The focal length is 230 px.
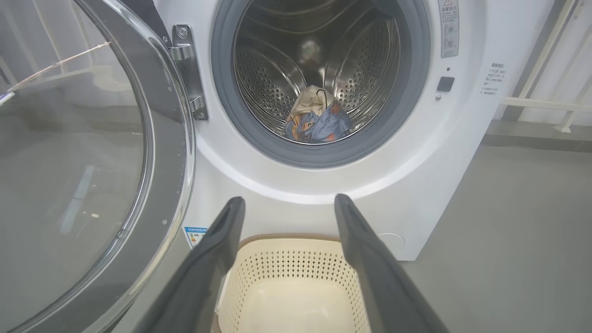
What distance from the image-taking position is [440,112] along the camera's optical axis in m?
0.377

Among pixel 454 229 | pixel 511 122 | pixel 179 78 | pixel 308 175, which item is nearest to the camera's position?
pixel 179 78

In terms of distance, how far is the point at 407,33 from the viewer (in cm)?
31.9

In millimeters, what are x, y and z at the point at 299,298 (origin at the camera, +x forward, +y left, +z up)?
(517, -13, -314)

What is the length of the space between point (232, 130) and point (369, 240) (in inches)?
14.24

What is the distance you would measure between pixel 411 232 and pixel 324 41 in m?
0.529

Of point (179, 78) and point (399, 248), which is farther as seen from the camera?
point (399, 248)

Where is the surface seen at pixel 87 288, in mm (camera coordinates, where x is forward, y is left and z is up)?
(196, 187, -115)

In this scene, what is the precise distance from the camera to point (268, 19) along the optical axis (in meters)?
0.565

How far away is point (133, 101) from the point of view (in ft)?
0.823

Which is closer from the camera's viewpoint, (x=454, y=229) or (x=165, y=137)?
(x=165, y=137)

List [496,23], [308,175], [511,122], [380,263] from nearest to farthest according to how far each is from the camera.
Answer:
1. [380,263]
2. [496,23]
3. [308,175]
4. [511,122]

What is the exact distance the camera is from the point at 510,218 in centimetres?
72.9

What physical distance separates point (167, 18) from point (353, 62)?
0.498 m

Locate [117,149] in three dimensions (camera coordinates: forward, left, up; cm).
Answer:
(26.5, 20.9, 1.4)

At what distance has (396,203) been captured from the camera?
1.530 ft

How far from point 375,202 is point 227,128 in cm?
32.2

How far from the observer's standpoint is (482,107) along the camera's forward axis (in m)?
0.355

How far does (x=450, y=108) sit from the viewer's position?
14.62 inches

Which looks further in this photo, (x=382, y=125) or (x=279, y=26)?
(x=279, y=26)

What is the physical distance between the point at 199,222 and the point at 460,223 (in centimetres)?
76.7

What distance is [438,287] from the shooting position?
0.537 m

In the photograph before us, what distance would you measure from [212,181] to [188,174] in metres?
0.203
